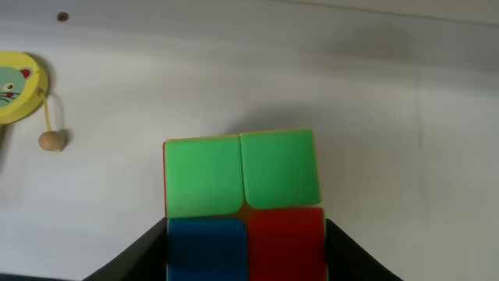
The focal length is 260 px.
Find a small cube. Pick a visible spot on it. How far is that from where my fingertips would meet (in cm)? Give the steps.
Where the fingertips would meet: pixel (248, 221), depth ≈ 9.9 cm
Small cube: pixel (277, 151), depth ≈ 8.4 cm
Ahead = object depth − fingertip depth = 8.4 − 9.9 = -1.5 cm
Right of the fingertips ≈ 0.9 cm
Down from the fingertips ≈ -2.8 cm
Total distance = √(ahead² + right² + down²) = √((-1.5)² + 0.9² + (-2.8)²) = 3.3 cm
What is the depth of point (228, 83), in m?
0.176
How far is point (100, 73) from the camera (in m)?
0.174
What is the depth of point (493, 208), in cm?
16.0
